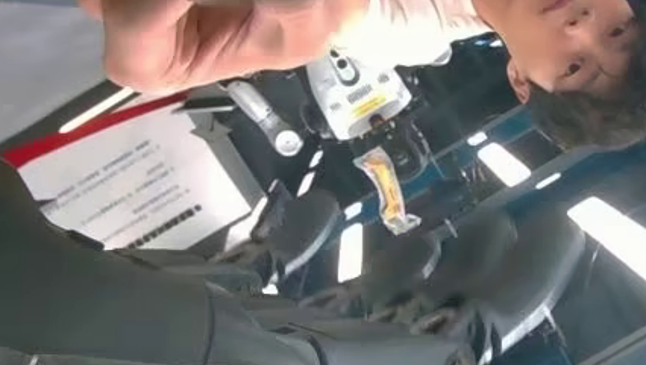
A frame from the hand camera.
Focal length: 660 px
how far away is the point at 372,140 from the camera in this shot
The point at 372,140 has a depth from the camera of 221 centimetres.
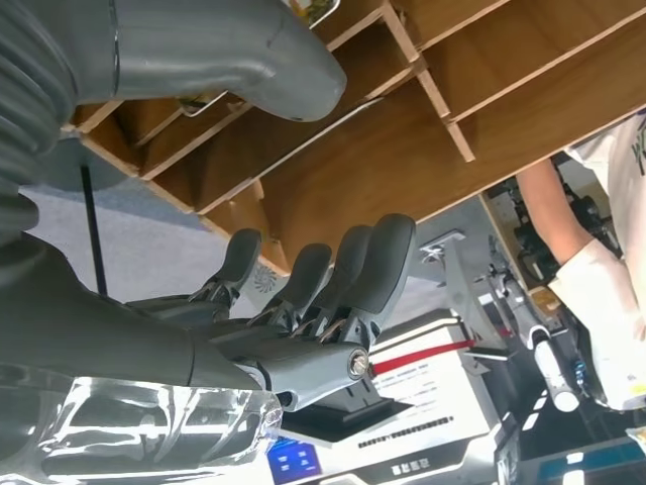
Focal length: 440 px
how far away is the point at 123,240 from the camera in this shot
The point at 123,240 has a depth from the camera of 182 centimetres.
